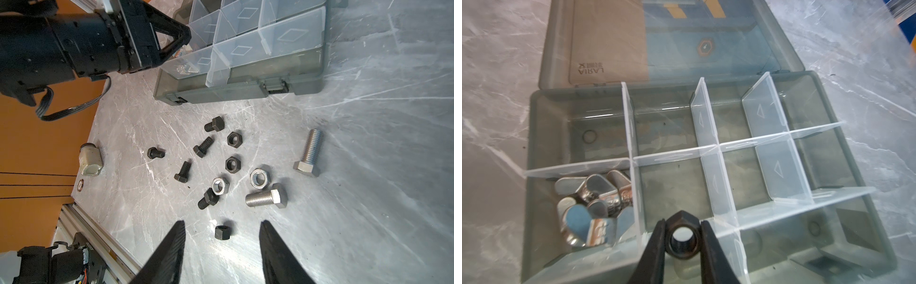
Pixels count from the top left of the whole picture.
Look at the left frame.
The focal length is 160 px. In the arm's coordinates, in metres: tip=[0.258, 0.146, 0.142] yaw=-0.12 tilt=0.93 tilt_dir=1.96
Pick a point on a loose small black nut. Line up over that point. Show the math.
Loose small black nut: at (222, 233)
Going straight down, the gripper lands at: (278, 208)
Offset right in the image ~ -0.070 m
Offset up in the image ~ -0.029 m
Image right, in the arm's axes = (cos(yaw), sin(yaw)) = (cos(-0.12), sin(-0.12)) = (0.993, -0.120)
Image up, in the arm's axes = (-sin(yaw), cos(yaw)) = (0.120, 0.993)
Move = offset right * image right + offset up * image up = -0.070 * (0.993, -0.120) + (-0.029) * (0.120, 0.993) = (-0.073, -0.020) m
Target = tip + move = (0.258, 0.146) + (-0.073, -0.020) = (0.185, 0.126) m
Distance to move = sqrt((-0.073)**2 + (-0.020)**2) = 0.076 m
Lined up to begin with (within 0.02 m)? 0.076 >= 0.02, so no
